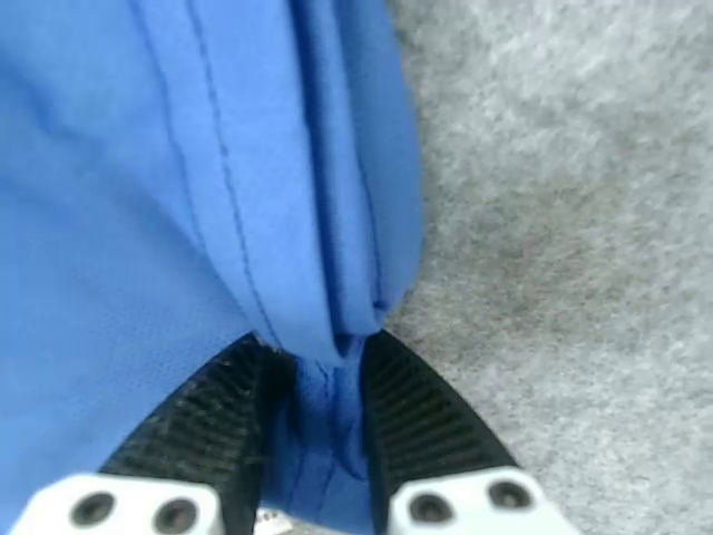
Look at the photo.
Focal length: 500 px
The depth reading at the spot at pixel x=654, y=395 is 125 millimeters.
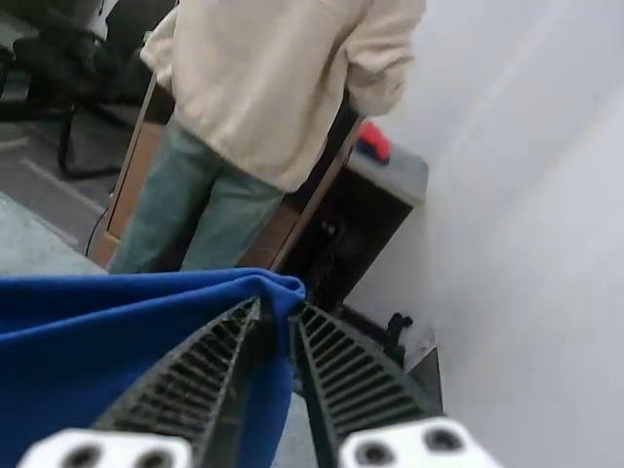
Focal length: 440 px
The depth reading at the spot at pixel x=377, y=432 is 76 millimeters.
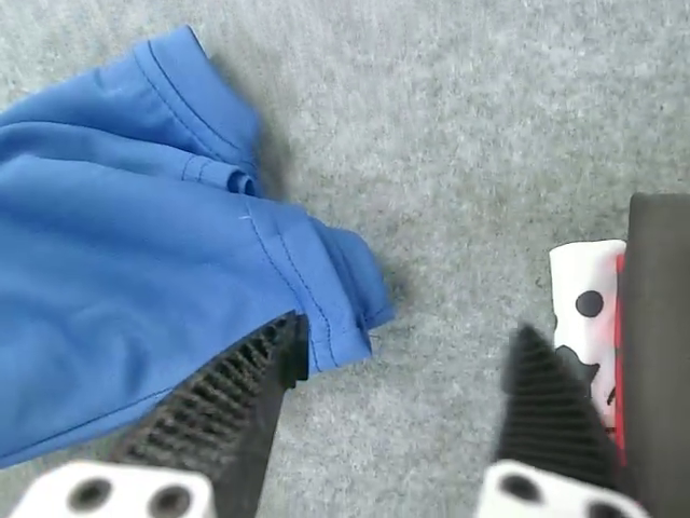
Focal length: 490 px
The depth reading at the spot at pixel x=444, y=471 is 198 millimeters.
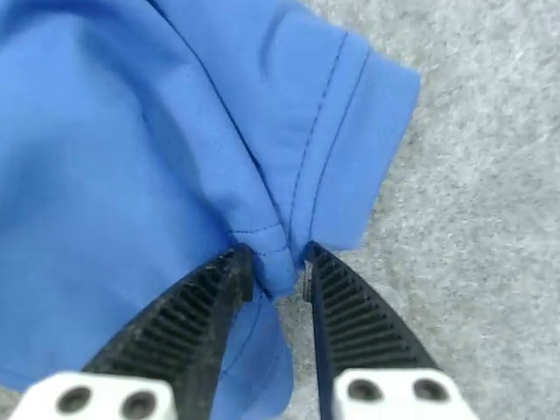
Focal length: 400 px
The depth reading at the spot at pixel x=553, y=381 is 167 millimeters.
